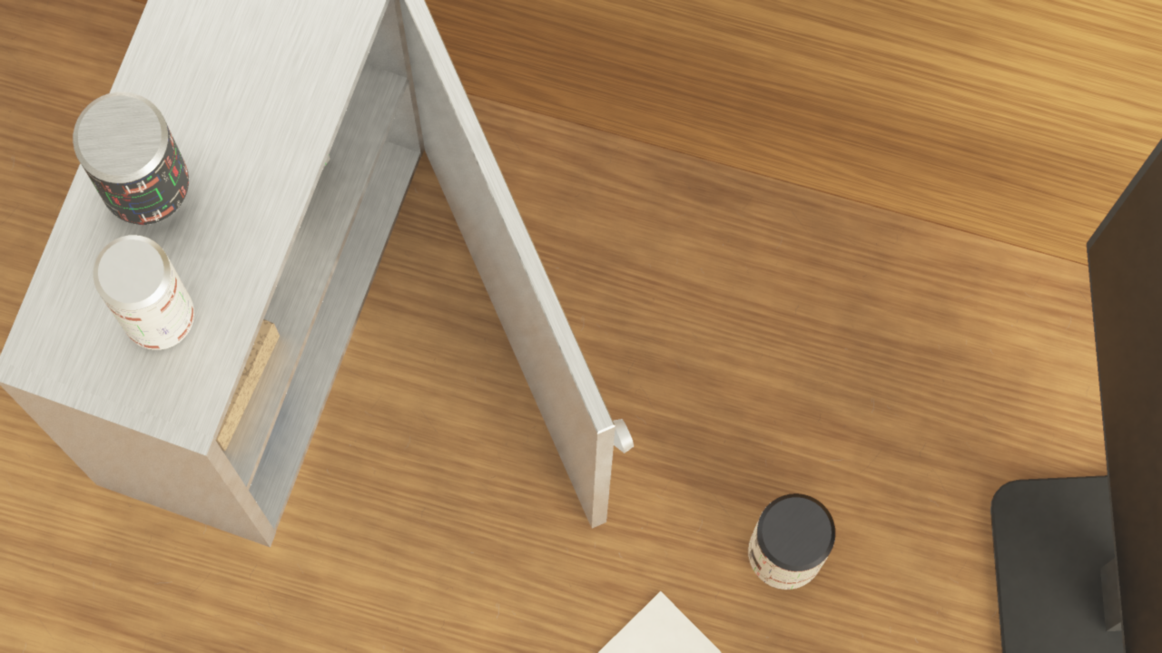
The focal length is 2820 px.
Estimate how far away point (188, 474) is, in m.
2.18
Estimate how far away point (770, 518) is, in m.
2.36
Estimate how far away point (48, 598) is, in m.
2.46
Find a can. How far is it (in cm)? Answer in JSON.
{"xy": [792, 540], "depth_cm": 235.6}
